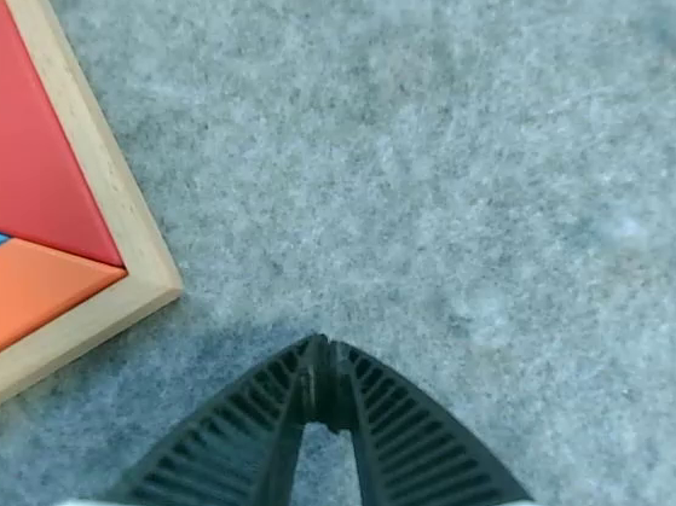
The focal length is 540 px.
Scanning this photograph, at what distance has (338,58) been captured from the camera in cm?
15.5

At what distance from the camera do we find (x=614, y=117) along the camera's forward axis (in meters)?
0.14

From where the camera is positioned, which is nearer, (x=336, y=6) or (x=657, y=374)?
(x=657, y=374)

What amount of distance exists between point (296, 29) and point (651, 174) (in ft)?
0.34

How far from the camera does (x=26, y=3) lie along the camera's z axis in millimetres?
167

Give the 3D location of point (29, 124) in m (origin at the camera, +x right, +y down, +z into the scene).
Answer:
(-0.086, -0.036, 0.157)

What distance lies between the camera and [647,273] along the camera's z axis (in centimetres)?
12.9

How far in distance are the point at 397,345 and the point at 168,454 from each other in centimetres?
6.4

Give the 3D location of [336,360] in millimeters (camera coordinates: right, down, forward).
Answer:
(0, 24, 120)

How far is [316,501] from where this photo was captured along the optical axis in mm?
134

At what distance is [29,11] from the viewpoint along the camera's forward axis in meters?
0.17

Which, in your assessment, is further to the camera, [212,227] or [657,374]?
[212,227]

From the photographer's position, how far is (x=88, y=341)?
144 mm

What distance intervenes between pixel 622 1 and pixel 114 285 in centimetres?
15.3

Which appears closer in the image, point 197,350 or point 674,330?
point 674,330

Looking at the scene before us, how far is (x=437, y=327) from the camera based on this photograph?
5.36 inches

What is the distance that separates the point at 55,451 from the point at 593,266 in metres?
0.15

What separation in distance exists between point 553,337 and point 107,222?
0.12 meters

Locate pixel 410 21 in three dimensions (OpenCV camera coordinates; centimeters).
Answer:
(2.0, -6.5, 15.2)

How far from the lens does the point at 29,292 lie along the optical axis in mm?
146
